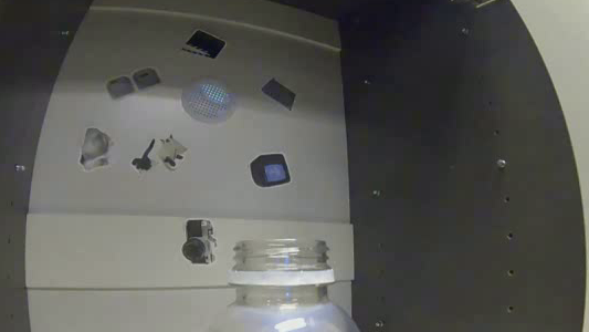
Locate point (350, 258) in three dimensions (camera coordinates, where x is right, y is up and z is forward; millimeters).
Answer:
(63, -115, 375)

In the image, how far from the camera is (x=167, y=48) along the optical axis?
0.380 meters

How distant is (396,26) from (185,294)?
40.4 centimetres

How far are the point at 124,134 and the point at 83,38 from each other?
0.538 feet

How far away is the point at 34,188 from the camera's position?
273mm

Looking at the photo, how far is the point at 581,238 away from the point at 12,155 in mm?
410

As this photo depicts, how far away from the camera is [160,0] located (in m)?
0.401

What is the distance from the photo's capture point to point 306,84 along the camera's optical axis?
0.433 meters

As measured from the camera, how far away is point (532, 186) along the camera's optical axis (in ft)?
0.702

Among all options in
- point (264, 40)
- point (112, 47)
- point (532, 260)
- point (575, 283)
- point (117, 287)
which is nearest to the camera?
point (575, 283)

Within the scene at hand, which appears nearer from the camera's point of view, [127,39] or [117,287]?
[117,287]

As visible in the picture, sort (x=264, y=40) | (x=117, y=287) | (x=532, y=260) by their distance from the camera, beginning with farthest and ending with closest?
(x=264, y=40), (x=117, y=287), (x=532, y=260)

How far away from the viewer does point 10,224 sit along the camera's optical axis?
0.211 meters

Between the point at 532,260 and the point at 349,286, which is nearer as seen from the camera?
the point at 532,260

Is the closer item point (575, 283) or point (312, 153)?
point (575, 283)

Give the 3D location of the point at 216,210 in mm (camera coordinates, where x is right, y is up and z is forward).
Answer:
(-75, -47, 330)

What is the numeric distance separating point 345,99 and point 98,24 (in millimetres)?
330

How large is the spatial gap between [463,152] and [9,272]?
1.268 feet

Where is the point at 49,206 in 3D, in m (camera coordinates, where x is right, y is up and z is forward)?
(-0.230, -0.028, 0.274)

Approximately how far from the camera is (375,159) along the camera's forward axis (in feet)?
1.243

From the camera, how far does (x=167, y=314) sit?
275 millimetres

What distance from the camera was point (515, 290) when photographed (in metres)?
0.204

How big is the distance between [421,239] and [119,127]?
31.7cm
